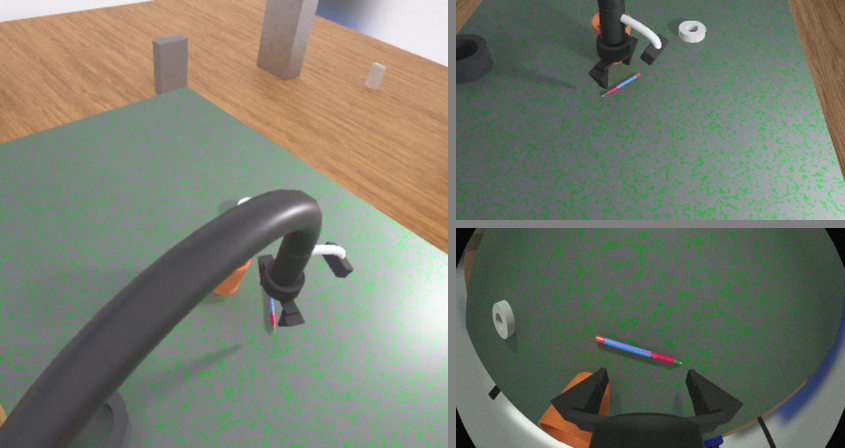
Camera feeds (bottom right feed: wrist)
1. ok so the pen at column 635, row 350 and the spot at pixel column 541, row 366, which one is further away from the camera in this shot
Looks like the spot at pixel column 541, row 366.
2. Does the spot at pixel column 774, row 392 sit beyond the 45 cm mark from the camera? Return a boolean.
False
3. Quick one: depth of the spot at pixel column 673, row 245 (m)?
The spot at pixel column 673, row 245 sits about 0.10 m away.
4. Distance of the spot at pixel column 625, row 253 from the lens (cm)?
I'd say 10 cm.
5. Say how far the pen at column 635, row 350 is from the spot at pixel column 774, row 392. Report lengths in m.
roughly 0.39 m
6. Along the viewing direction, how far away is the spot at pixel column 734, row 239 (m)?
Looks like 0.09 m.
